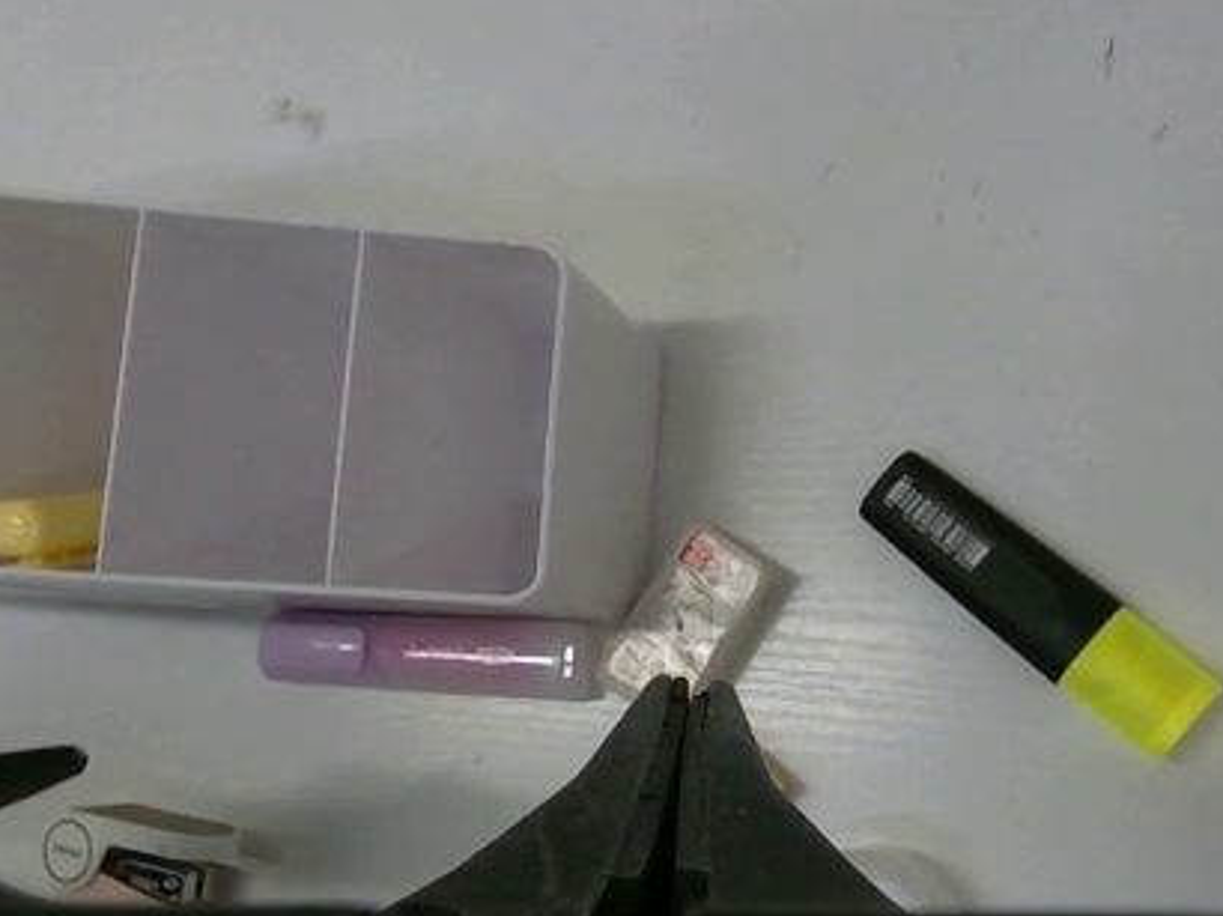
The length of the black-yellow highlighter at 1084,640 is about 104 millimetres.
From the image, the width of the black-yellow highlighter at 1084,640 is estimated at 26 millimetres.
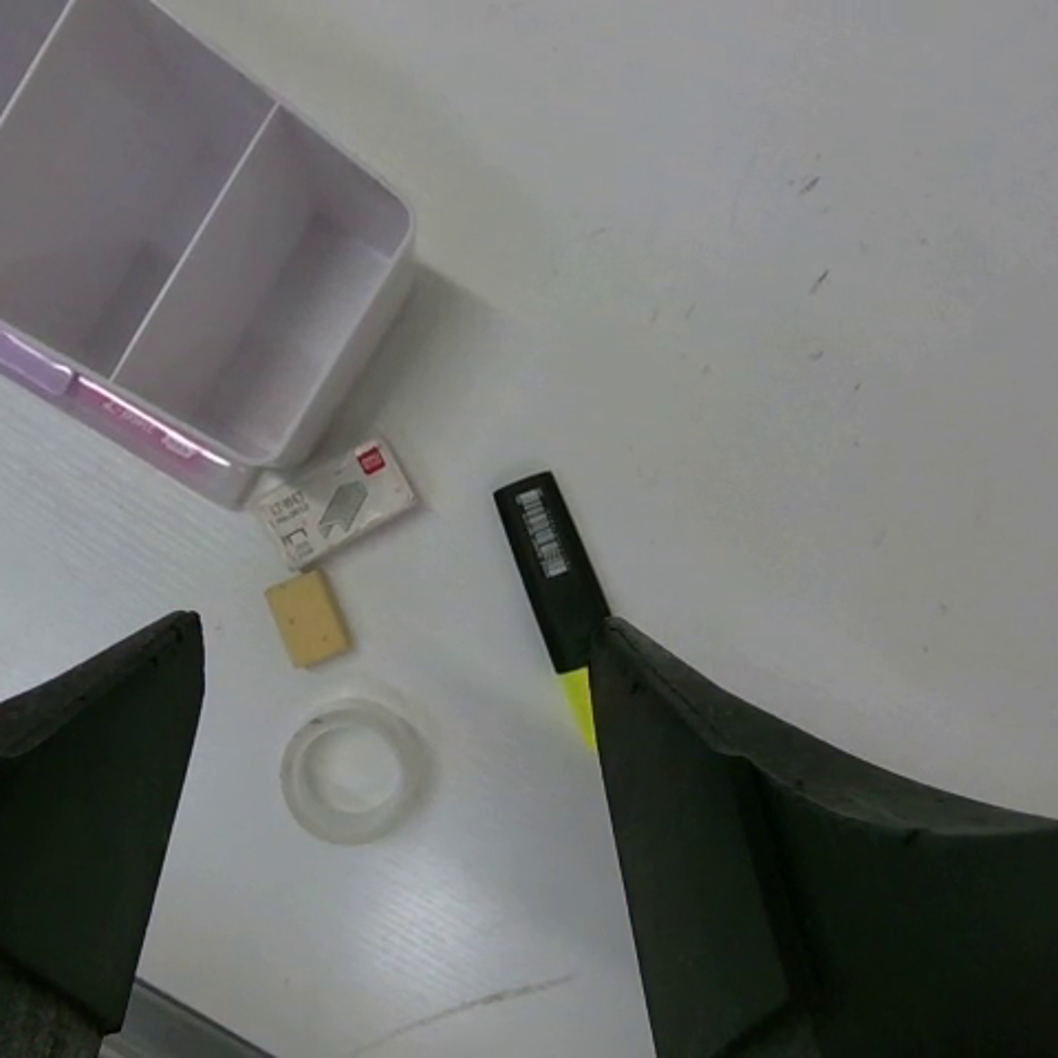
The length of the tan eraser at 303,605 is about 32 millimetres.
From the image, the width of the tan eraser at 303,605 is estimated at 22 millimetres.
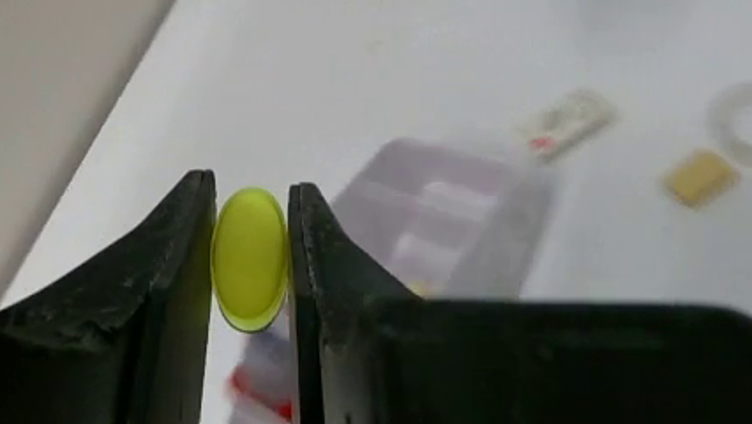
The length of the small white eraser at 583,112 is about 63 millimetres.
